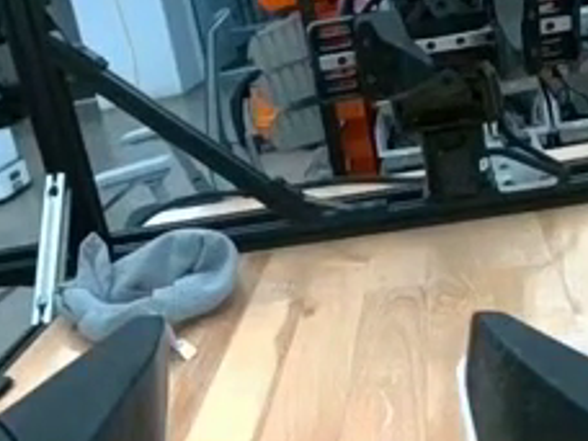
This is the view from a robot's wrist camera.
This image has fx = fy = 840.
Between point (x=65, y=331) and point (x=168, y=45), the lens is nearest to point (x=65, y=331).
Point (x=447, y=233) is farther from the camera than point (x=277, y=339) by 13.8 centimeters.
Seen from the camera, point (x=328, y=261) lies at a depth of 72.3 centimeters.
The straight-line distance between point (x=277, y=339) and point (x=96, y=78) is 31.9 centimeters.
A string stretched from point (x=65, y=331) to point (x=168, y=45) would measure 431.8 centimeters.
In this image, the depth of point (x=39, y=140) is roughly 76.7 centimeters.
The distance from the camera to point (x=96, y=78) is 76.0 centimeters.
